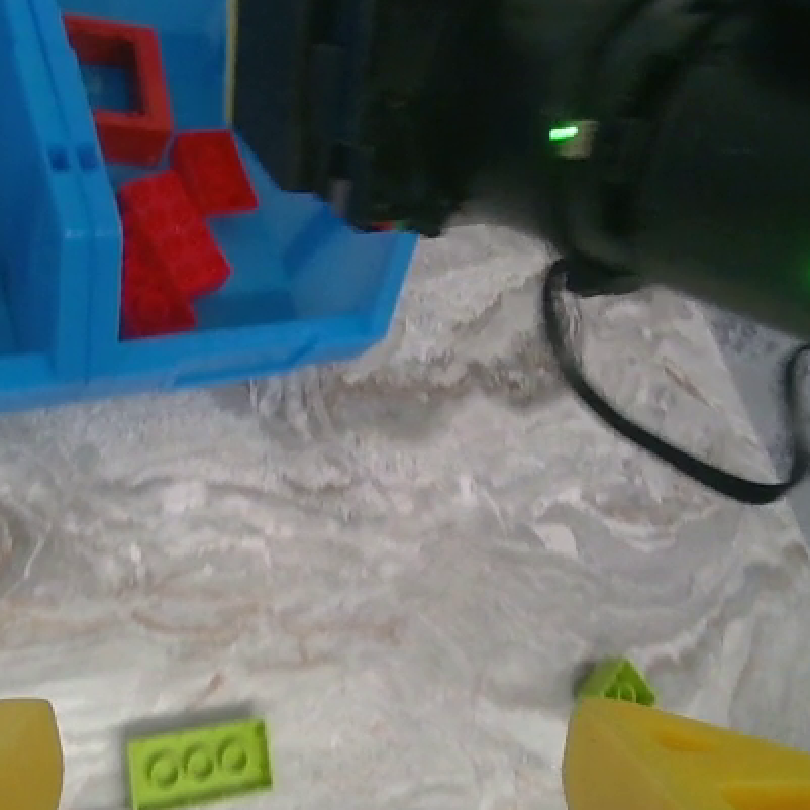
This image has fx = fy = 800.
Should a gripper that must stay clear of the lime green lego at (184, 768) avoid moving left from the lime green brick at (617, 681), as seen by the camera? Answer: yes
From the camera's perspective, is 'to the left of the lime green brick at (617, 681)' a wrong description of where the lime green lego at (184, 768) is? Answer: no
